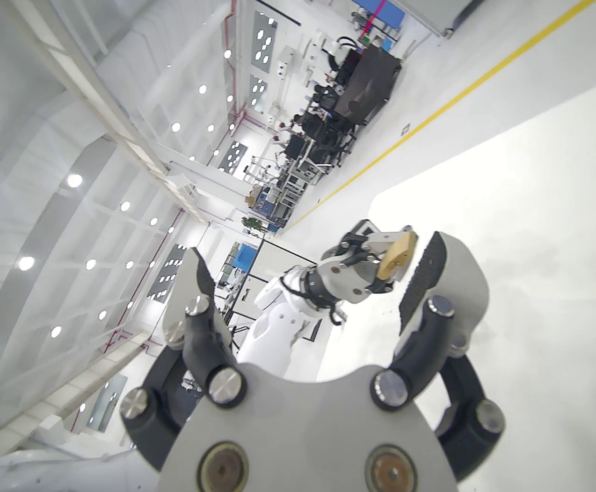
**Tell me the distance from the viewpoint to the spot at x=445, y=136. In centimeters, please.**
174.1 cm from the camera.

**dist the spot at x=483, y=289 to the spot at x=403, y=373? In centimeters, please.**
Roughly 5.0 cm.

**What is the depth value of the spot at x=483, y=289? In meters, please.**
About 0.086 m from the camera.

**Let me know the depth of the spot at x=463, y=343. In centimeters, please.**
Depth: 8.2 cm.

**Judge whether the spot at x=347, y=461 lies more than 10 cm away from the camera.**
No.

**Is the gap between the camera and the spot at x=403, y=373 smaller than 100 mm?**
Yes.

